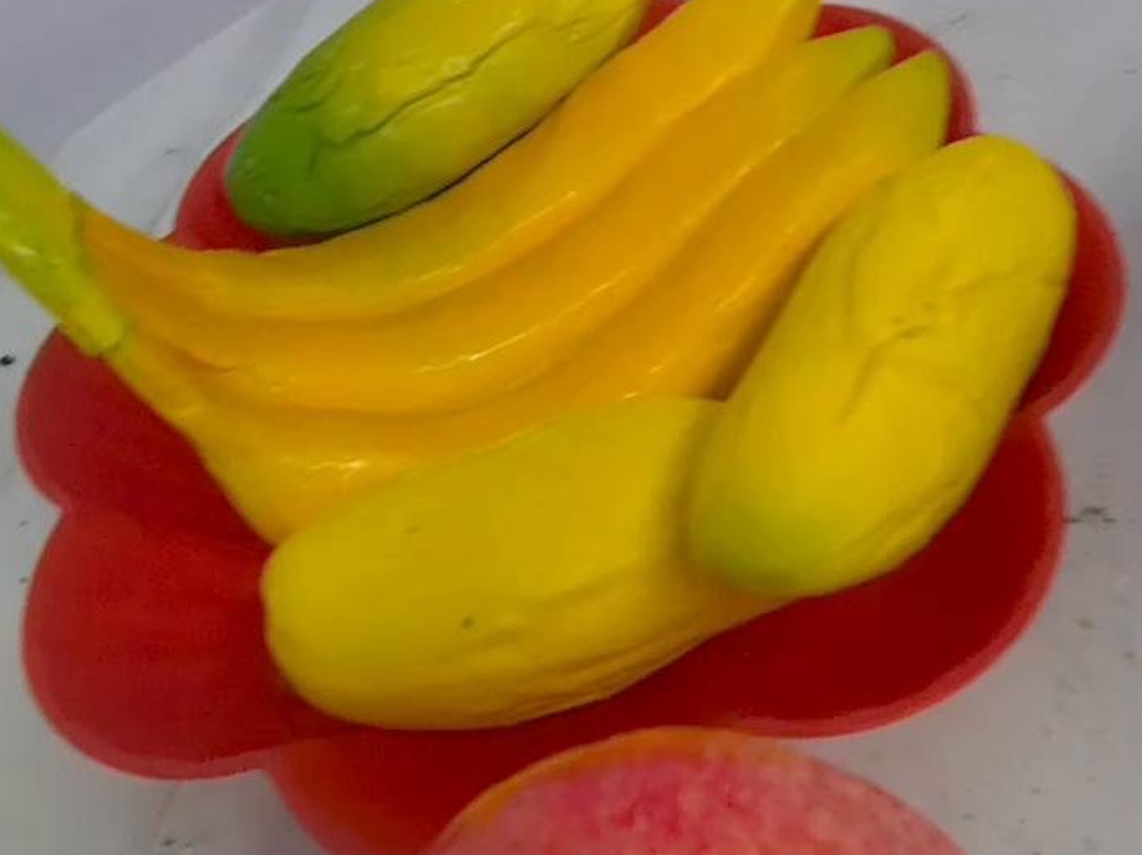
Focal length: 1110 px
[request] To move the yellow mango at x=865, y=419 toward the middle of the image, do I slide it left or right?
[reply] Left
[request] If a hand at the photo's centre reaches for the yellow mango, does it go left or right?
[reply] Right
